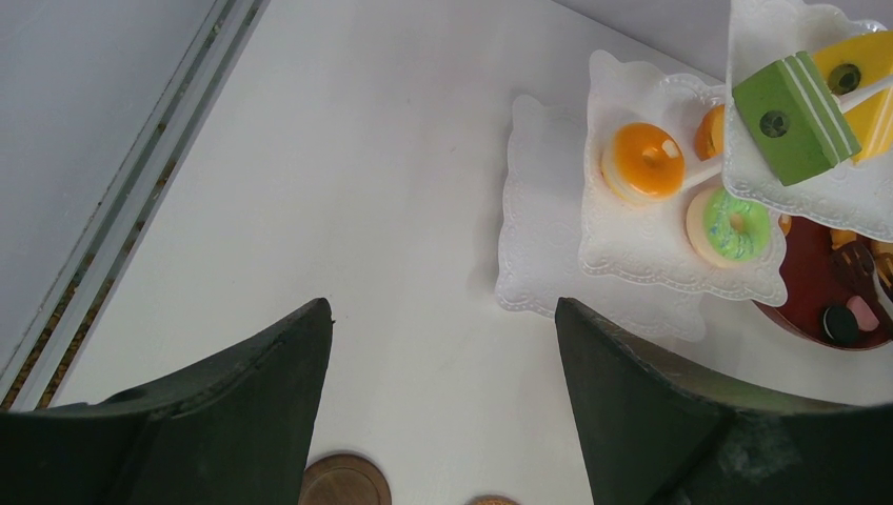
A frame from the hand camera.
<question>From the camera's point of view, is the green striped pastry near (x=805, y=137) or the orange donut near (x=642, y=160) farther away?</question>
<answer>the orange donut</answer>
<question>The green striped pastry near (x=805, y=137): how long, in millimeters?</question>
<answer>approximately 64 mm</answer>
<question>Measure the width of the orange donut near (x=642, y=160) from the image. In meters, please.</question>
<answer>approximately 0.064 m</answer>
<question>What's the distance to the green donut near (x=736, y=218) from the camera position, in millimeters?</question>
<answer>approximately 366 mm</answer>
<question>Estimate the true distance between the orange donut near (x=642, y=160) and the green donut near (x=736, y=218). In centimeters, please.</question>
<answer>approximately 9.5 cm</answer>
